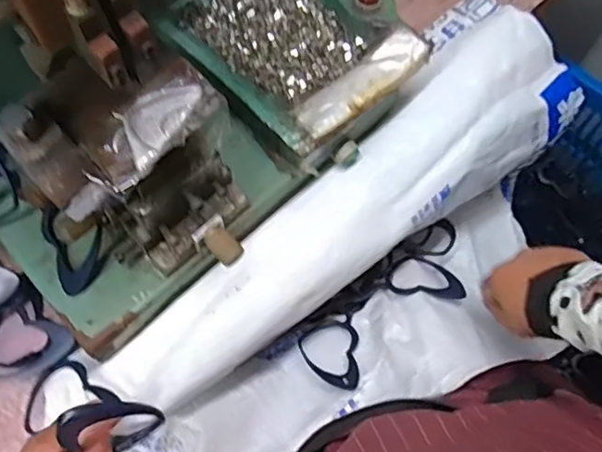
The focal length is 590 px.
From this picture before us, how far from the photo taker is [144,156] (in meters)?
0.31

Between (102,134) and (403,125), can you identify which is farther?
(403,125)

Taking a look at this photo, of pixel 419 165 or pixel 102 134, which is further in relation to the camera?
pixel 419 165

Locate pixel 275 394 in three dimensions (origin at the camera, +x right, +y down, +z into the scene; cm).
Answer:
(-2.6, 15.5, 56.1)

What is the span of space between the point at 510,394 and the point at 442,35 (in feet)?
1.06

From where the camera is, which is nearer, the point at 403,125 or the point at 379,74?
the point at 379,74

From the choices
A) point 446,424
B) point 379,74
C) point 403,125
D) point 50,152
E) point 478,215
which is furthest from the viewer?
point 478,215

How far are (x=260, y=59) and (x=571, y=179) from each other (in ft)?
2.67

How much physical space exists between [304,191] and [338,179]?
3.1 centimetres

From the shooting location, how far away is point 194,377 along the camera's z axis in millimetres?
457

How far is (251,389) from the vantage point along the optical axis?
54.5cm

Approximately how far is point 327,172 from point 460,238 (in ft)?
0.83

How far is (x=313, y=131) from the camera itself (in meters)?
0.45

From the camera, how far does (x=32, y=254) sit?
43.2 cm

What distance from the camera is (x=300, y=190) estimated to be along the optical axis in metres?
0.50

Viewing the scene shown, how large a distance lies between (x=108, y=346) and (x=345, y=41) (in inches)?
12.26

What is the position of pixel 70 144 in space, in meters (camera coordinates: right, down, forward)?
(-0.127, -0.045, 0.310)

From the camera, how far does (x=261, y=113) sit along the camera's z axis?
452 millimetres

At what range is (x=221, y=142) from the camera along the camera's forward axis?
469mm

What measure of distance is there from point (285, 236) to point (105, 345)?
16.6cm

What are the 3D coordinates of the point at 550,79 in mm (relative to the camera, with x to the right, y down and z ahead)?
(231, -139, 571)

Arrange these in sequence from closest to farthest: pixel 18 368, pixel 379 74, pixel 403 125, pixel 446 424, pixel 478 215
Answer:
pixel 446 424 → pixel 18 368 → pixel 379 74 → pixel 403 125 → pixel 478 215

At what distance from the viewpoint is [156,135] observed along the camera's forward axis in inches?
12.38
